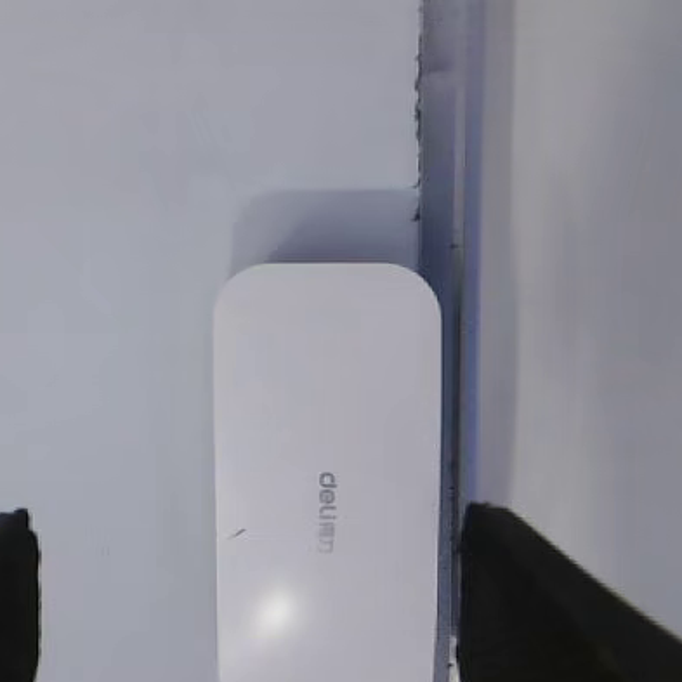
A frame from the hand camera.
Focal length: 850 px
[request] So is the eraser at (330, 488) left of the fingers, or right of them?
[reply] I'm going with right.
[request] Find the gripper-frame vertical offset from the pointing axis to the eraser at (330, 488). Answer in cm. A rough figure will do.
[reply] Go 5 cm down.
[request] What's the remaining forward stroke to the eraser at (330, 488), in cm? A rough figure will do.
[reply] Still 10 cm.
